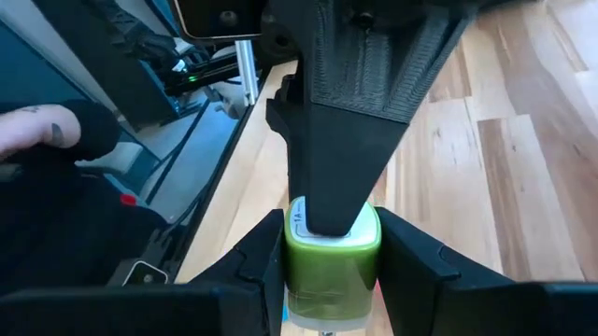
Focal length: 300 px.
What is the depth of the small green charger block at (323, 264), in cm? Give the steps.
Physical size ~ 2.6 cm
Edge pixels: (286, 261), (376, 270)
Apparent size = sqrt((376 - 286)**2 + (270 - 261)**2) = 90 px
Distance = focal length * physical size / apparent size = 300 * 2.6 / 90 = 8.7 cm
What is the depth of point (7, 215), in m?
0.484
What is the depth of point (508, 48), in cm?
35.2
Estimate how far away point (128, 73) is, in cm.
242.9
